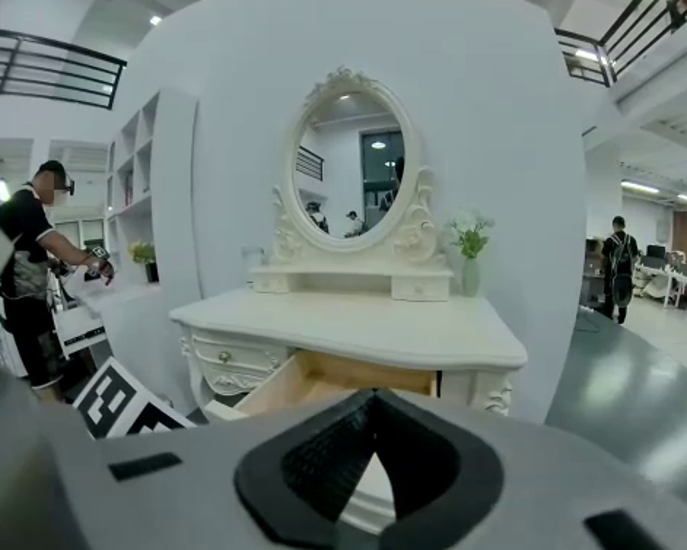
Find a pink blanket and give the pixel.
I can't find the pink blanket in this picture.
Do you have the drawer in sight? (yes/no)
Yes.
